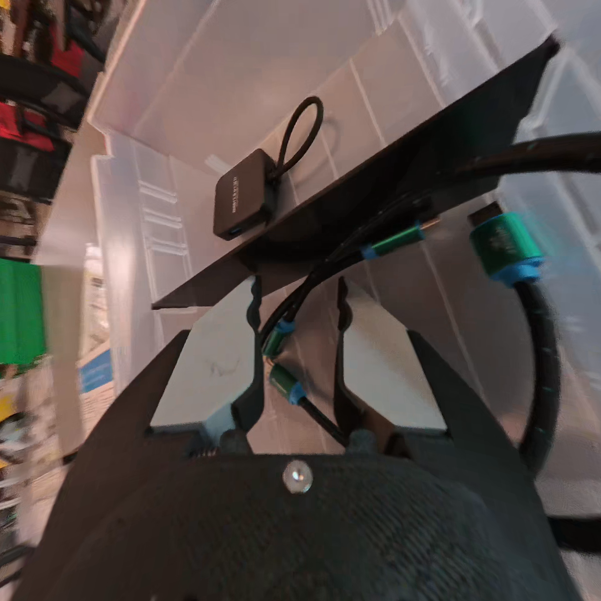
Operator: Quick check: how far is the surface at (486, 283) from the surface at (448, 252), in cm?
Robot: Straight line: 2.4 centimeters.
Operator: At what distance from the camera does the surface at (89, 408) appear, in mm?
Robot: The depth is 458 millimeters.
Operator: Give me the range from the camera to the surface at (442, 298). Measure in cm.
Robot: It's roughly 13.8 centimeters from the lens.
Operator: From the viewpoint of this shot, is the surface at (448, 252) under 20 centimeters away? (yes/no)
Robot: Yes.
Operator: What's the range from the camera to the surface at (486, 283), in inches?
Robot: I'd say 5.0 inches.
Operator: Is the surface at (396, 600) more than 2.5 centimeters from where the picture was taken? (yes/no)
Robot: Yes.
